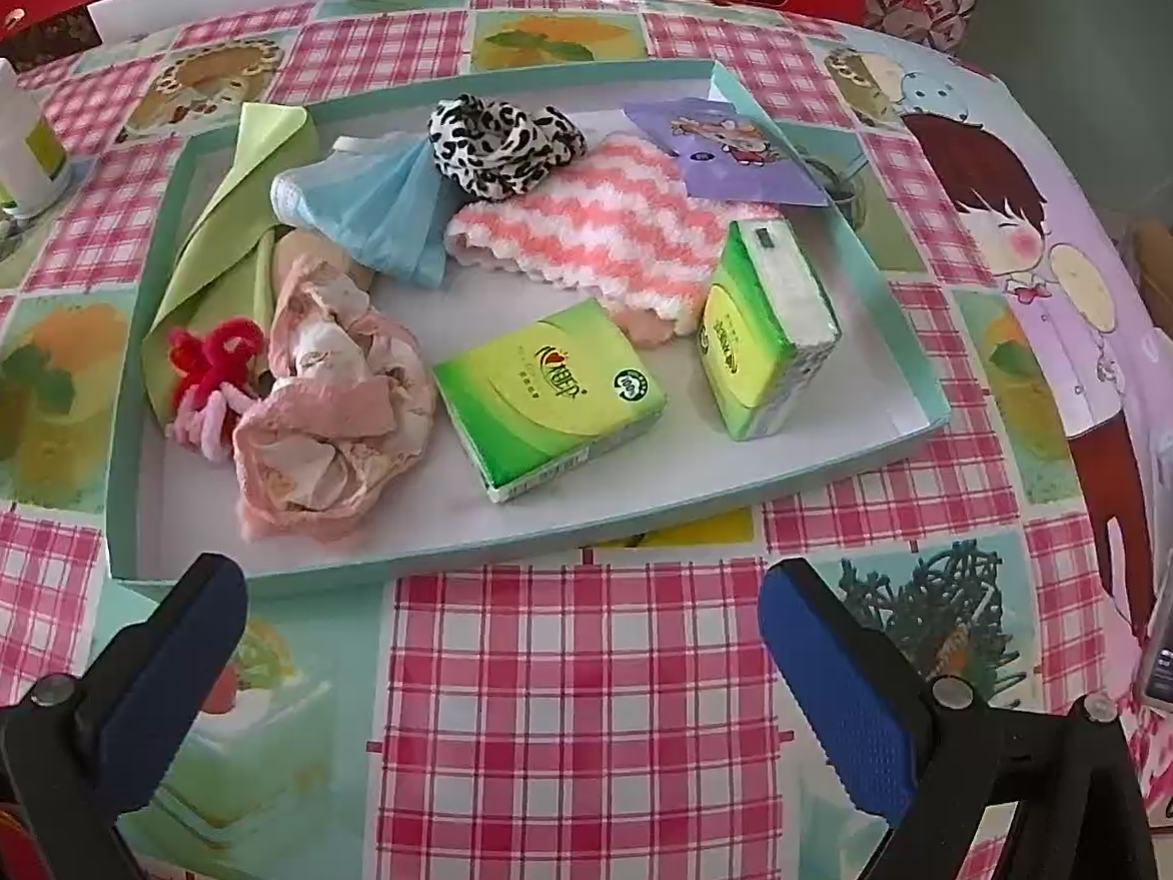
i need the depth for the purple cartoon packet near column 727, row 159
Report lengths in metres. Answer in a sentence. Relative to the camera, the purple cartoon packet near column 727, row 159 sits at a depth of 0.22m.
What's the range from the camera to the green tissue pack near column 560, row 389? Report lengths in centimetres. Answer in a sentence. Seen from the camera, the green tissue pack near column 560, row 389 lies at a depth of 19cm.
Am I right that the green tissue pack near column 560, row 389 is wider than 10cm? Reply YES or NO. NO
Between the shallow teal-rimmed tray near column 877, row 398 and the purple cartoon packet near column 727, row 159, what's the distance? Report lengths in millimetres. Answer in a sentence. The distance from the shallow teal-rimmed tray near column 877, row 398 to the purple cartoon packet near column 727, row 159 is 112mm.
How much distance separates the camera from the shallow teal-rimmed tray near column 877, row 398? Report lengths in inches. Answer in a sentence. Along the camera's viewing axis, the shallow teal-rimmed tray near column 877, row 398 is 8in out.
